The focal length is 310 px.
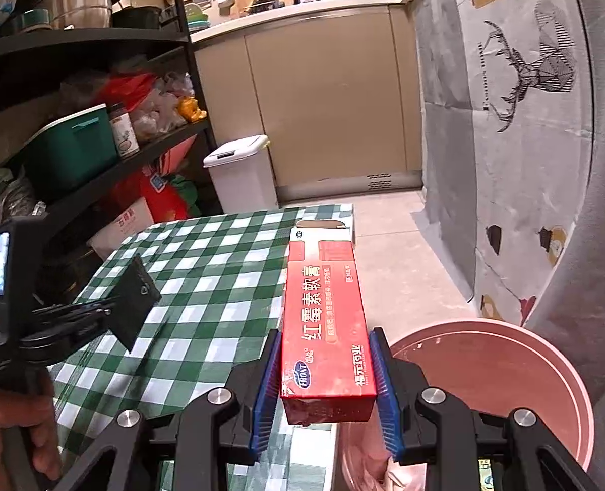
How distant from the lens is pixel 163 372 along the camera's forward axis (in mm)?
288

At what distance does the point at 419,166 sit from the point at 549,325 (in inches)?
42.05

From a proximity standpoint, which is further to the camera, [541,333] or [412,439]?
[541,333]

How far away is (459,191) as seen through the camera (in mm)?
681

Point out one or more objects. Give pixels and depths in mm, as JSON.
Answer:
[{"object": "box", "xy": [326, 317], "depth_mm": 124}]

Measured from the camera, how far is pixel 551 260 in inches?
12.88

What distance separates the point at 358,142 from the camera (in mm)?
1183

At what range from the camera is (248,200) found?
1.10 m

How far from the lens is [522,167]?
0.37 metres

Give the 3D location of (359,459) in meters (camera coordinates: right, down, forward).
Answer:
(0.051, 0.202, 0.239)

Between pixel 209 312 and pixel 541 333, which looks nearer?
pixel 541 333

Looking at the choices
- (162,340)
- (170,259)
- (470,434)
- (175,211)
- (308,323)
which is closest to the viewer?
(470,434)

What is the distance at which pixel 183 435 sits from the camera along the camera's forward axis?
61 millimetres

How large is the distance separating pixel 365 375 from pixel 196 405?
0.06m

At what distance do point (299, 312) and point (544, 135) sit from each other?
0.39 m

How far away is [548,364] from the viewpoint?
0.768 ft

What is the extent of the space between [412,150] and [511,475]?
4.157ft

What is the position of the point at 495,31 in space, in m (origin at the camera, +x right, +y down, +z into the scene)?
(0.279, -0.331, 0.314)
